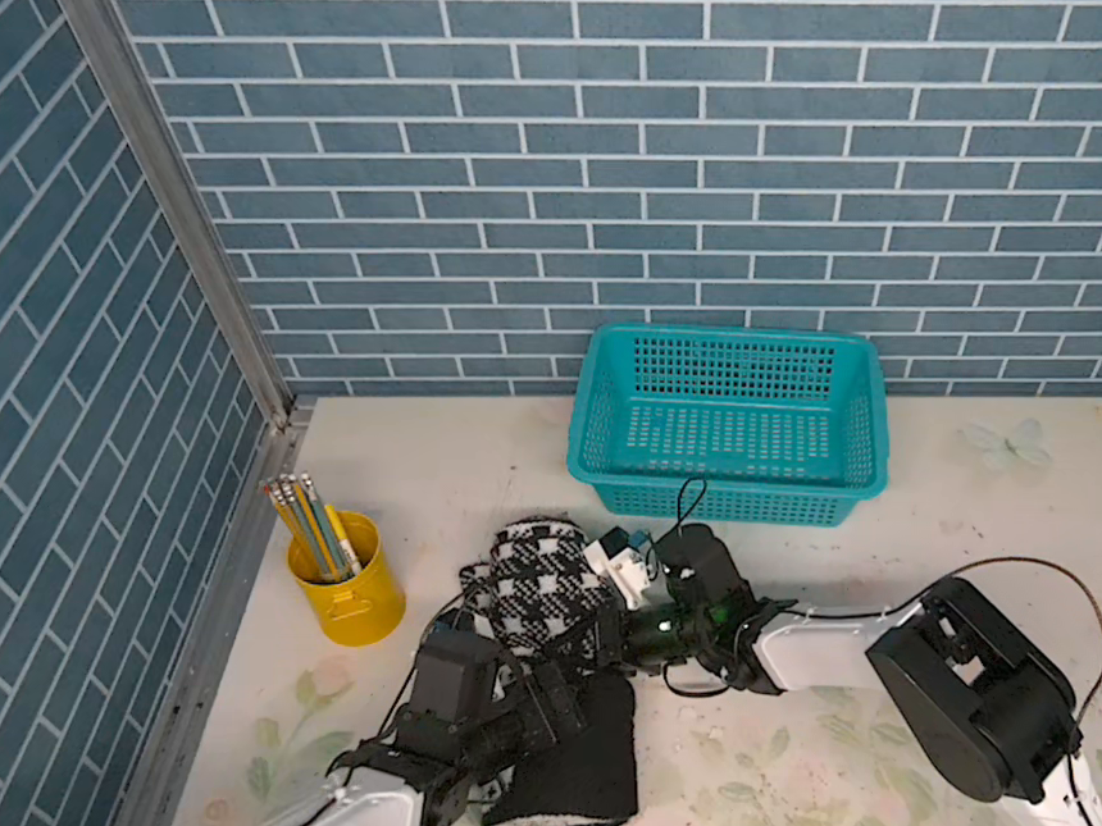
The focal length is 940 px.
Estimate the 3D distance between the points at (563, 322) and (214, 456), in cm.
44.4
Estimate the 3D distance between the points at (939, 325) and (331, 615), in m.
0.781
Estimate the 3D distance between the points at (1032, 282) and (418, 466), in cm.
78.3
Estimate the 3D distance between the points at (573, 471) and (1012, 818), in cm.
57.7
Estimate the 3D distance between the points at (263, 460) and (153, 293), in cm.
29.0
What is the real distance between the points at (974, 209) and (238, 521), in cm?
95.2
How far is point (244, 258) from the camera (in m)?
1.098
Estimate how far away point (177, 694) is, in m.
1.015
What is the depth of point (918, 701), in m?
0.606
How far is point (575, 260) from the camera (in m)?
1.106
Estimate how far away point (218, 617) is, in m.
1.060
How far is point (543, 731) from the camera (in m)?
0.812
